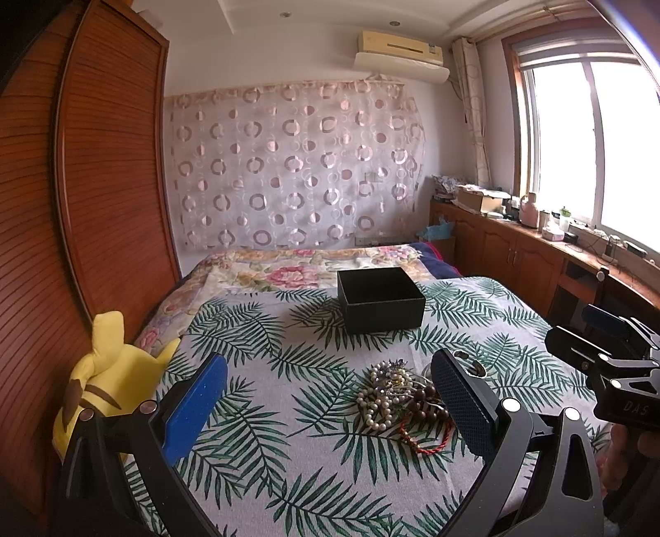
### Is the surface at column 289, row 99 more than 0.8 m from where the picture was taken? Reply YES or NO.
YES

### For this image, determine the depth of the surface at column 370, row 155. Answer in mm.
1985

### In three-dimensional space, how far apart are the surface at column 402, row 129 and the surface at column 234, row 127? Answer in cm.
146.1

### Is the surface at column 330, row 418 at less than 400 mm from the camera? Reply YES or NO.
YES

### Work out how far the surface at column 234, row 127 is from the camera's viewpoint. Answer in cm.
172.7

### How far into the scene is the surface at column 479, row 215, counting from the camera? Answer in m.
1.580

